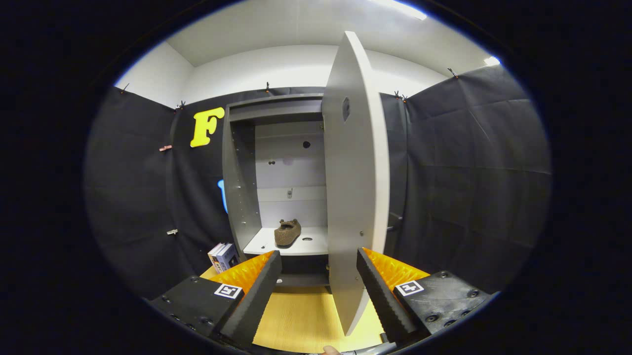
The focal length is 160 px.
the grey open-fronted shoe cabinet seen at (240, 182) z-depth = 577 millimeters
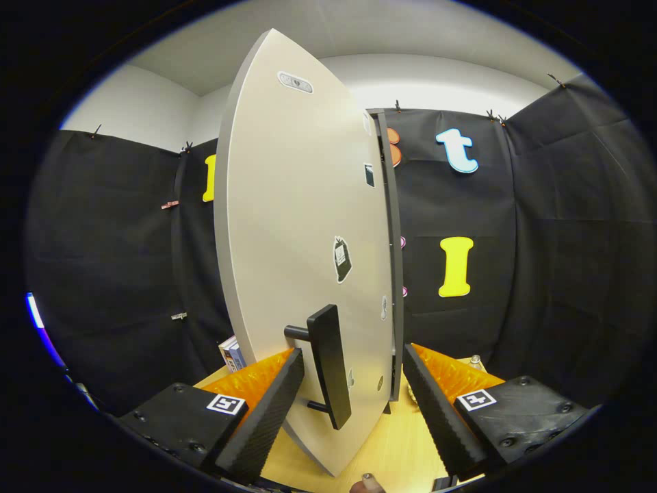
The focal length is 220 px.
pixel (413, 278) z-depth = 911 millimeters
